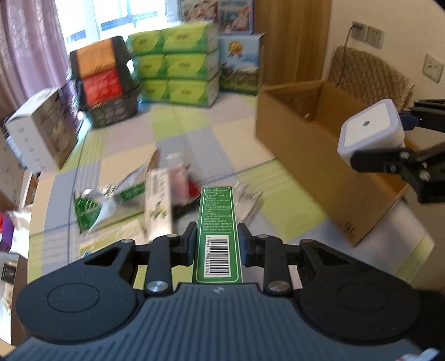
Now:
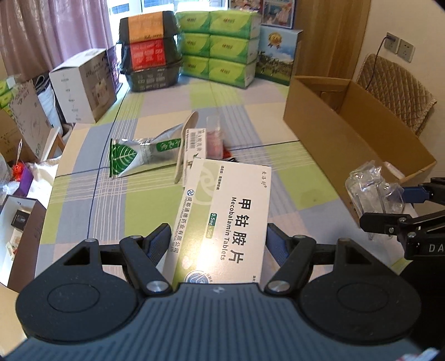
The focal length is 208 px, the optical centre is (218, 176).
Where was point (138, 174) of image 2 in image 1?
[107, 227]
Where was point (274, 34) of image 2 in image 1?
[234, 42]
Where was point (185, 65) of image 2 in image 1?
[144, 91]
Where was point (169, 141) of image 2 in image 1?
[132, 188]
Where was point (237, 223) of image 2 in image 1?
hidden
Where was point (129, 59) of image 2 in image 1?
[84, 95]
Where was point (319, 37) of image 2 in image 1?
[282, 38]
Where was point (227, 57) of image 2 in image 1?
[186, 76]
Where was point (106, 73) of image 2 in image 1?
[62, 114]
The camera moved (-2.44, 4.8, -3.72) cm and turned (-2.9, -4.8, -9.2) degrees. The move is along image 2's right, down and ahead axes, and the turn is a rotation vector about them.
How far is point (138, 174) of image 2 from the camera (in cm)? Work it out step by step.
In image 1: (107, 227)
Lens distortion: too large to triangulate
Depth by eye ≈ 38.7 cm
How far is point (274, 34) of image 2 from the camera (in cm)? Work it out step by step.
In image 1: (234, 42)
Lens distortion: too large to triangulate
Depth by eye ≈ 53.4 cm
